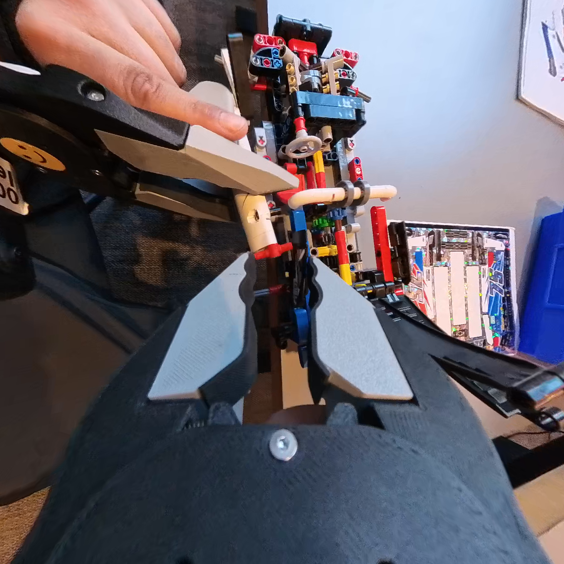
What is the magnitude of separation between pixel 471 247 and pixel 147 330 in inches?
16.00

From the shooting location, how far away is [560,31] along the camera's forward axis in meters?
0.327

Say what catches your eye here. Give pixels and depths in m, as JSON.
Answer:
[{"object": "small grey steering wheel", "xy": [303, 145], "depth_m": 0.152}, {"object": "white curved tube", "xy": [338, 195], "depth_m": 0.145}]

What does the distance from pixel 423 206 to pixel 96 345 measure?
0.375 meters

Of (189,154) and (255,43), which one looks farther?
(255,43)

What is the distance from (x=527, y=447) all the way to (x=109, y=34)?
0.582 meters

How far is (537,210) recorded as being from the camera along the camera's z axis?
0.318 m

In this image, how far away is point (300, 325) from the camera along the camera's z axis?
0.154 meters

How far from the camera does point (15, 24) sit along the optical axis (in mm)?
100

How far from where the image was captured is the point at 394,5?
0.239 meters

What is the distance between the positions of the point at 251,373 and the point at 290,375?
5.25 inches

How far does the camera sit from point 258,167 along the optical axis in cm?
13.0

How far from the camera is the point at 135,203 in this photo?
0.617 feet

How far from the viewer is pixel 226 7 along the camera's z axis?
2.796ft

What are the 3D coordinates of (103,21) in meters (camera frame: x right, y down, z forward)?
(-0.084, -0.122, 0.111)

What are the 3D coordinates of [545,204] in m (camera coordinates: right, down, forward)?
(0.361, -0.107, 0.324)

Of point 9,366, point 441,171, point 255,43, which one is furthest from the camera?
point 441,171

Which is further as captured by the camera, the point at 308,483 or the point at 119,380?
the point at 119,380
